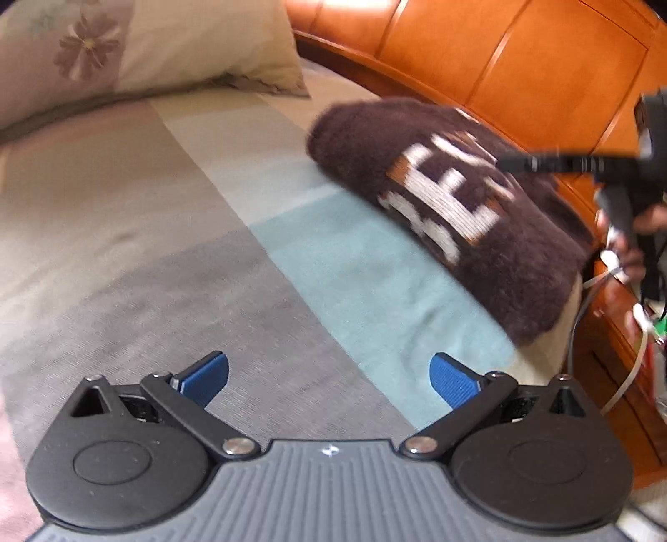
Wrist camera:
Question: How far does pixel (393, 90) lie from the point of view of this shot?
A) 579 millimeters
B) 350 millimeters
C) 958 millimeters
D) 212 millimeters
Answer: A

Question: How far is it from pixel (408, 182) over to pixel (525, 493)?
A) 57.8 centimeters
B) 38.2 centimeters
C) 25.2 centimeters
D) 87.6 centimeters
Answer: C

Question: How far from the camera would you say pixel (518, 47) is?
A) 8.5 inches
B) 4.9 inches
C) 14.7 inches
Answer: C

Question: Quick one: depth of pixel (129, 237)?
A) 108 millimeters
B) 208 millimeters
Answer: B

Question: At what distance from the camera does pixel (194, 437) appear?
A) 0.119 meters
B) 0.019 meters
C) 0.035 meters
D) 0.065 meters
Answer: D

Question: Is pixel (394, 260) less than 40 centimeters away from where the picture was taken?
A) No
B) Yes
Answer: B

